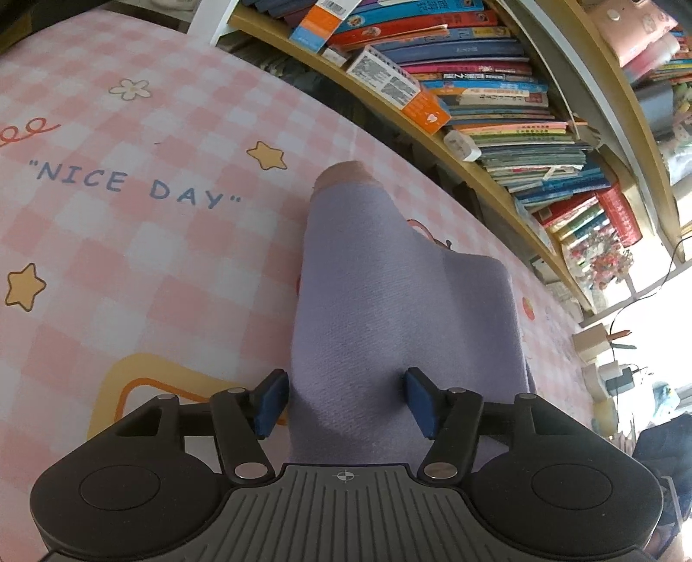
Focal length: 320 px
Verify: the spot at pixel (462, 428) has smaller depth from the camera than the spot at pixel (291, 104).
Yes
Looking at this photo, what's the depth of the spot at pixel (495, 180)? Report lengths in metres.
0.48 meters
camera to the spot at pixel (339, 100) distance pls
Report lengths in metres.
0.46 meters
